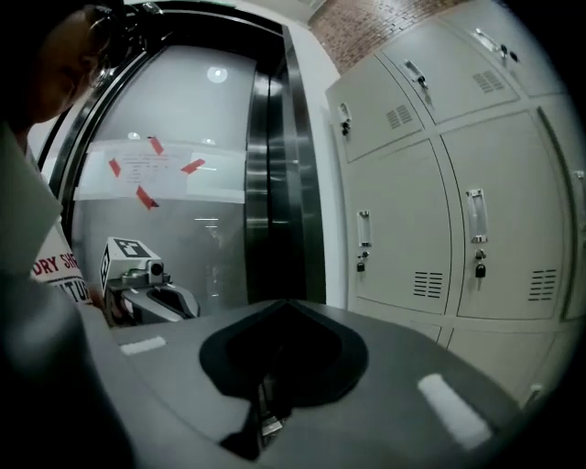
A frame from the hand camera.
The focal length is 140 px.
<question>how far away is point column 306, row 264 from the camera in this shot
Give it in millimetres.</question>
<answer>360 mm</answer>
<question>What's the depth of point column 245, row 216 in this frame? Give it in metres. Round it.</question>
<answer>0.51 m</answer>
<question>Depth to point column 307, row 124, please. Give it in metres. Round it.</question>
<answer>0.42 m</answer>
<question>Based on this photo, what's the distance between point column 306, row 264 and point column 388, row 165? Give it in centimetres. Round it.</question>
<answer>36 cm</answer>
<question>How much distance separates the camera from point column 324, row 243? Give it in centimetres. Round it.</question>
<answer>41 cm</answer>
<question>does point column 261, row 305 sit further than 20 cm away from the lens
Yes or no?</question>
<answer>no</answer>
